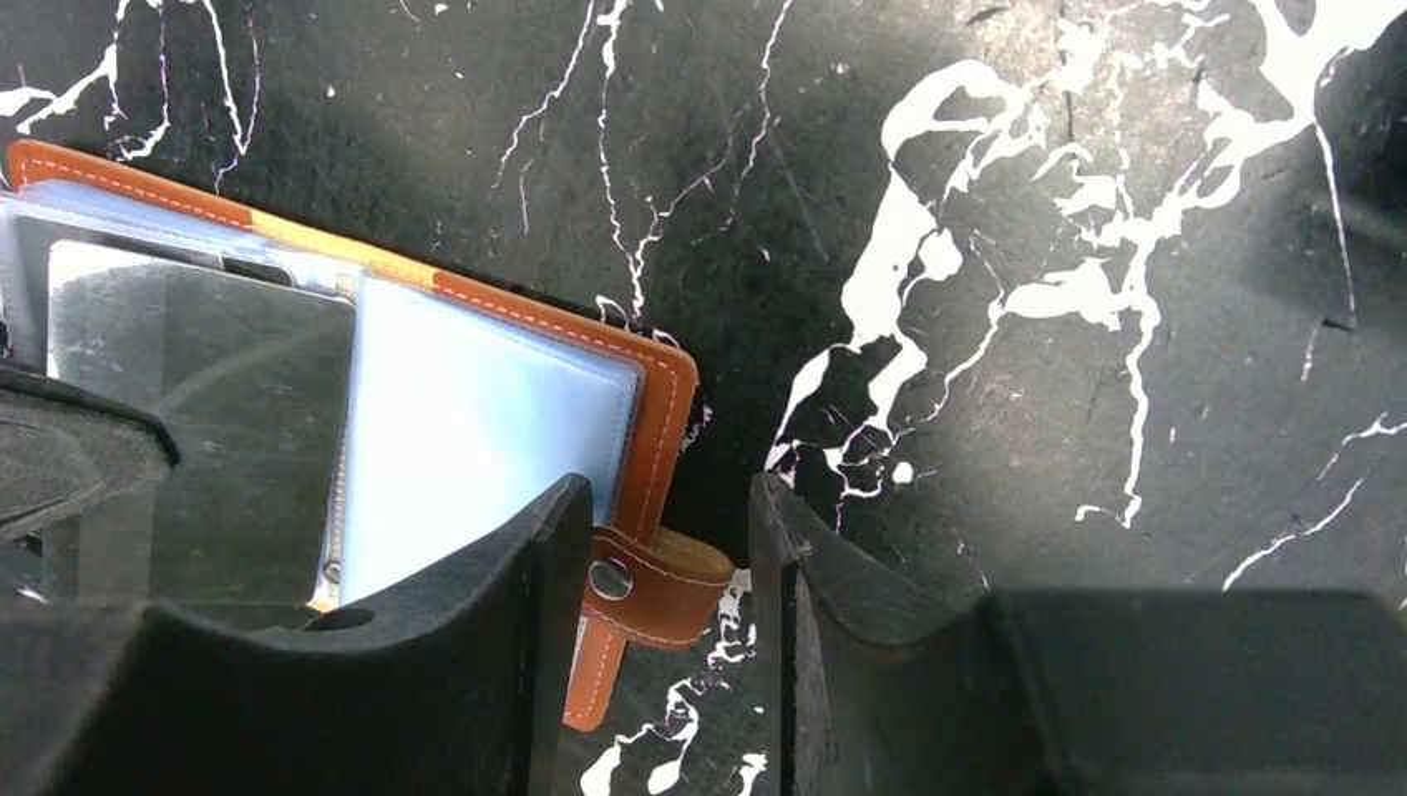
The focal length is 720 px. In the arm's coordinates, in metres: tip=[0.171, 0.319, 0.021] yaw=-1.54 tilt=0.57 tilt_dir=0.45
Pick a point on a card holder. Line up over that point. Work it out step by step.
Card holder: at (681, 571)
Spot straight below the gripper: (669, 486)
Error right in the image ≈ 0.005 m
Error up in the image ≈ -0.016 m
Image right, in the arm's axes = (cos(yaw), sin(yaw)) = (cos(-1.54), sin(-1.54)) = (0.031, -1.000)
Image up, in the arm's axes = (-sin(yaw), cos(yaw)) = (1.000, 0.031)
Move = error right * image right + error up * image up = 0.005 * (0.031, -1.000) + (-0.016) * (1.000, 0.031) = (-0.016, -0.005) m
Goal = tip + move = (0.171, 0.319) + (-0.016, -0.005) = (0.155, 0.314) m
Distance to move = sqrt((-0.016)^2 + (-0.005)^2) = 0.017 m
Already lined up (within 0.02 m)? 0.017 < 0.02, so yes
